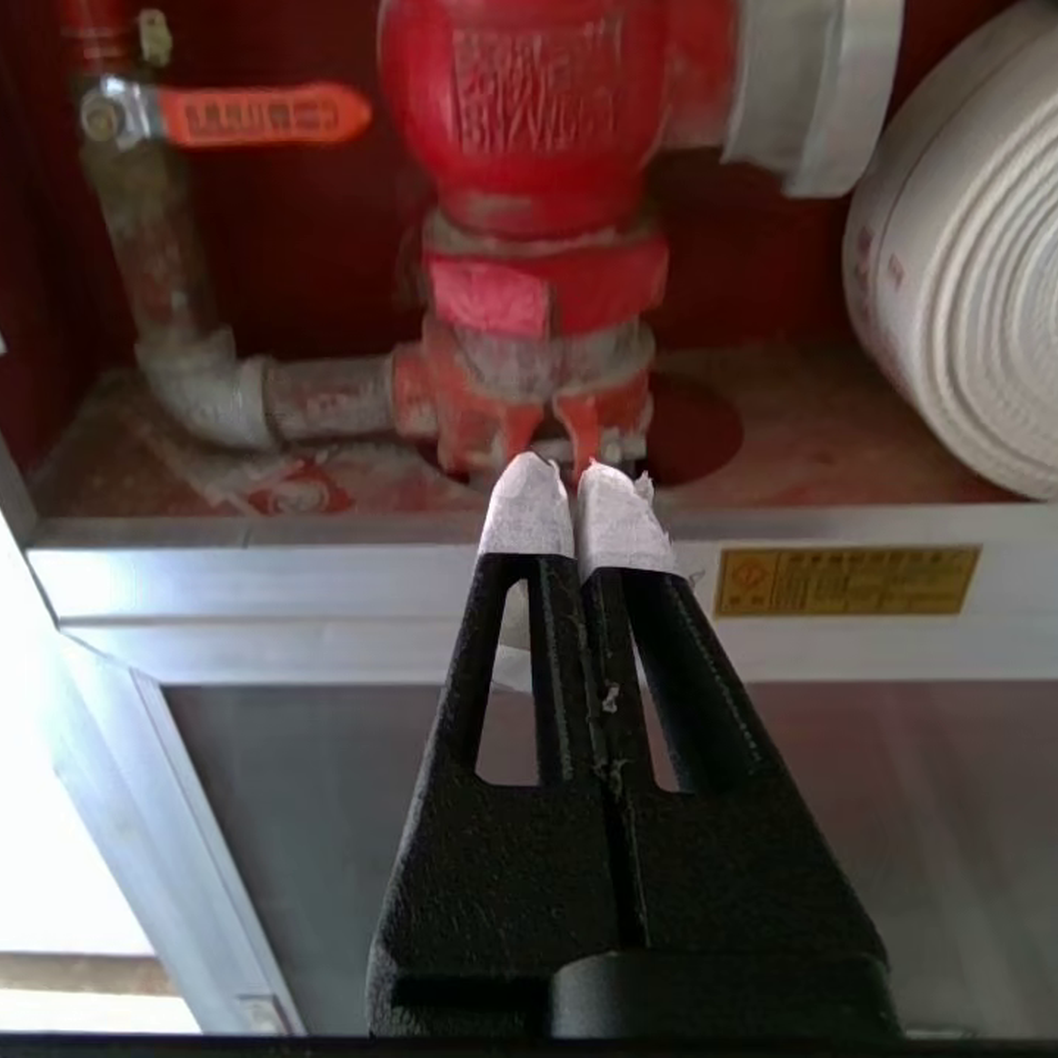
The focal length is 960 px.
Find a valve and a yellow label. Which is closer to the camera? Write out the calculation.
Valve: pixel (542, 132), depth ≈ 29.9 cm
Yellow label: pixel (845, 581), depth ≈ 35.3 cm
Comparison: 29.9 < 35.3
Closer to the camera: valve
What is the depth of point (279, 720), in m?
0.426
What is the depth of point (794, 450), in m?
0.398
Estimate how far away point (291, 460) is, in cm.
43.4
